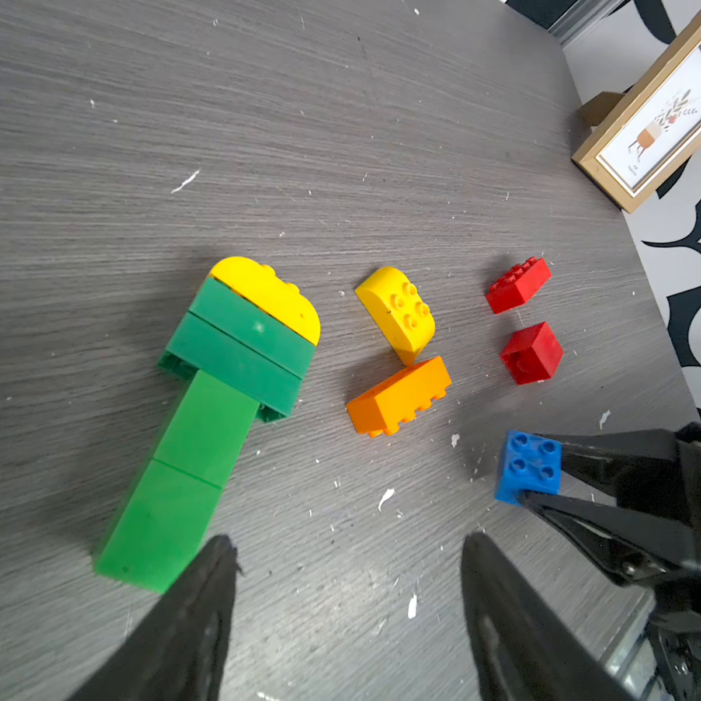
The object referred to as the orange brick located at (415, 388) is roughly 6.9 cm long.
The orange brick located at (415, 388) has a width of 2.7 cm.
